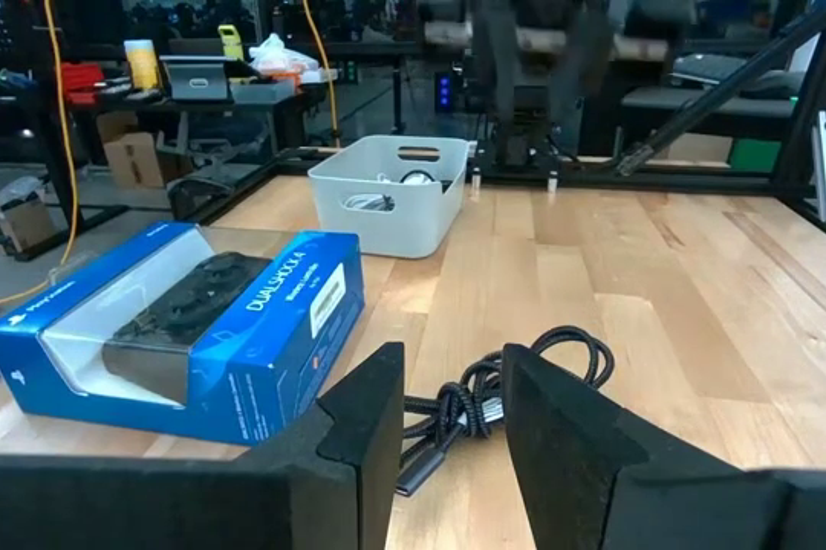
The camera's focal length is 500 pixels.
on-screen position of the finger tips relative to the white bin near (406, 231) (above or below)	below
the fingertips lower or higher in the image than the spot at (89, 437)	higher
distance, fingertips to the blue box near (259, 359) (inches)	7.4
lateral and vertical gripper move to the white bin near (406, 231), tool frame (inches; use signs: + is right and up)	(-0.5, -2.7)
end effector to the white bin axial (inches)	15.3
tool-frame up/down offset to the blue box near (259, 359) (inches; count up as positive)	-3.1
